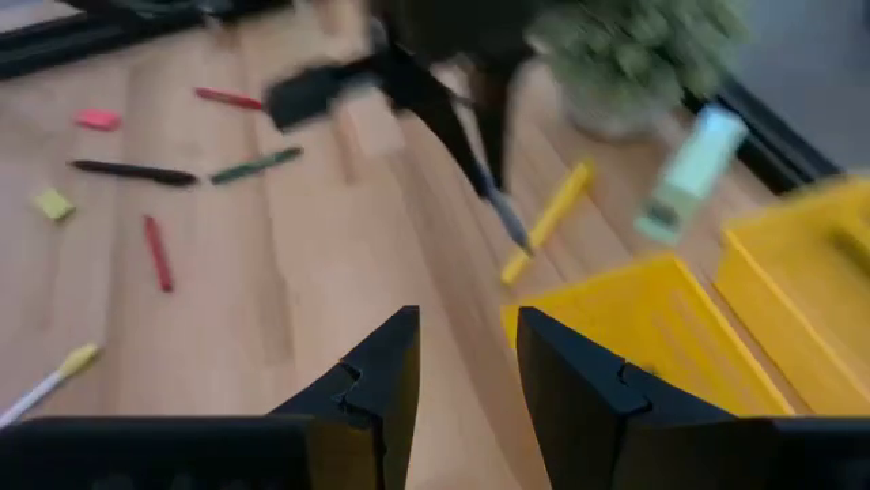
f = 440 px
Tool tip moves 10 centimetres along its heading. Still short of the yellow stick near x=552, y=217 afterwards?

yep

teleop check: sideways distance from claw to the yellow stick near x=552, y=217?

Should be 8.1 centimetres right.

